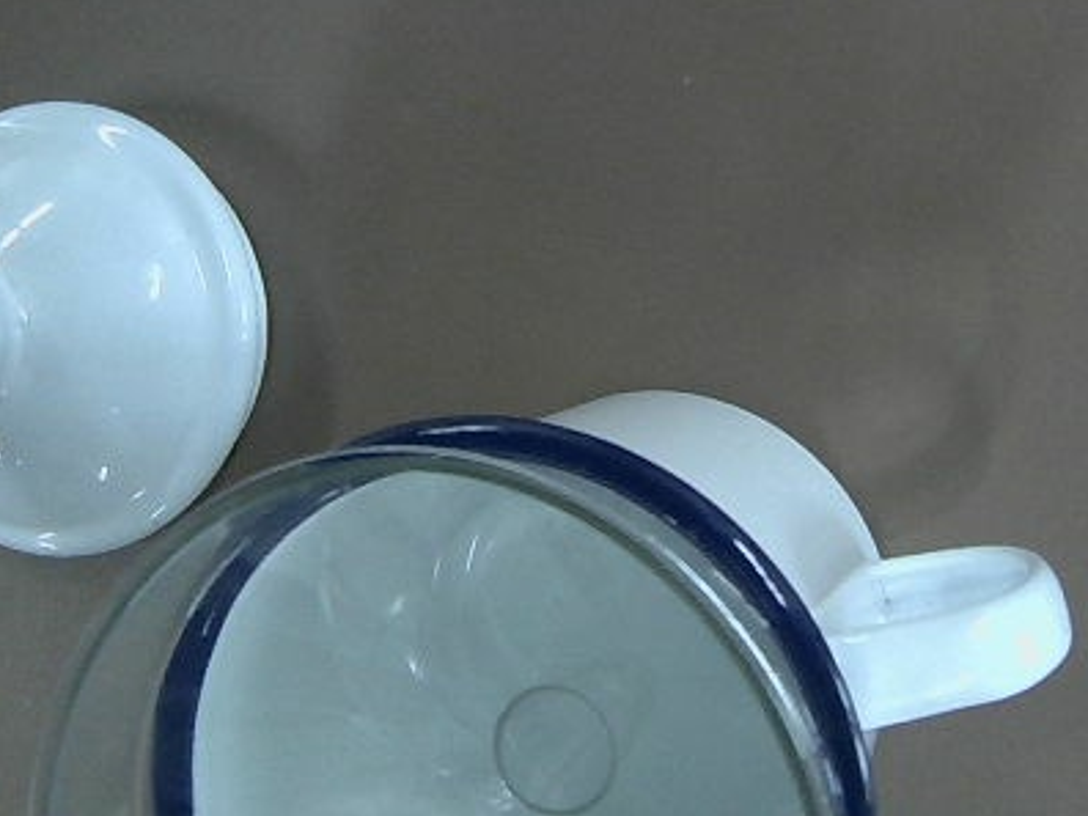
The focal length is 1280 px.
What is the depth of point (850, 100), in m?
0.266
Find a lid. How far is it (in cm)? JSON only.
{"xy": [70, 317], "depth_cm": 29.4}
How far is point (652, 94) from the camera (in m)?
0.276
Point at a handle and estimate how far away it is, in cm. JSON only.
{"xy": [935, 633], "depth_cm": 19.6}
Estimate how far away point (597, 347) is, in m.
0.280
